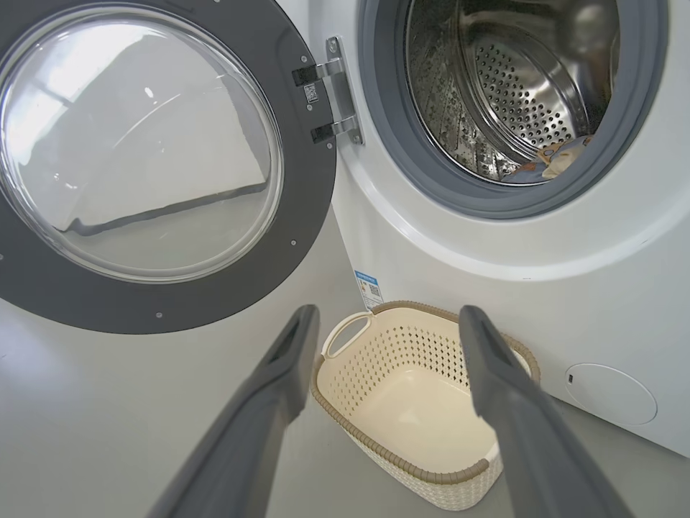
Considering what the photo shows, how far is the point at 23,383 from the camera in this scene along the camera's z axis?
907 mm

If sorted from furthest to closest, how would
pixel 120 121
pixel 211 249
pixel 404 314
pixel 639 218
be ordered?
pixel 404 314 → pixel 211 249 → pixel 120 121 → pixel 639 218

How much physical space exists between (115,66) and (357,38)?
26.4 centimetres

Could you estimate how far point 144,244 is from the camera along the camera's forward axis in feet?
1.376

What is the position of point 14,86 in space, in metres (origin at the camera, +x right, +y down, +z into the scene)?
(-0.297, -0.155, 0.328)

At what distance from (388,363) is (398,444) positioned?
0.133 m

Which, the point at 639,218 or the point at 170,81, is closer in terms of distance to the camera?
the point at 639,218

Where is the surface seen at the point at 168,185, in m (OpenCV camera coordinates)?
(-0.193, -0.080, 0.404)

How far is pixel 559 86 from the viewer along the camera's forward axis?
22.06 inches

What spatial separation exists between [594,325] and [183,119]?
509 mm

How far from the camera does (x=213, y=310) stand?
50.5 cm

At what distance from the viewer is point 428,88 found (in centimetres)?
59.1

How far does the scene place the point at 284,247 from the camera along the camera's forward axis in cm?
52.0

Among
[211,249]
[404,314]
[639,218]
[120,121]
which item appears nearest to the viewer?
[639,218]

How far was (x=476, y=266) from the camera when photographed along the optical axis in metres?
0.469

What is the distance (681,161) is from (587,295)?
6.32 inches

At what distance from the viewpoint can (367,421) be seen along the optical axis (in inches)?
22.19

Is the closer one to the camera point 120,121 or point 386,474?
point 120,121

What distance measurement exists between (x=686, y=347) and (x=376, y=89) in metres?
0.451

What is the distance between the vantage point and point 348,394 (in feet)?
1.845

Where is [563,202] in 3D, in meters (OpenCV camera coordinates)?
(0.232, -0.060, 0.350)

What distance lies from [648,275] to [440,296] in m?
0.287
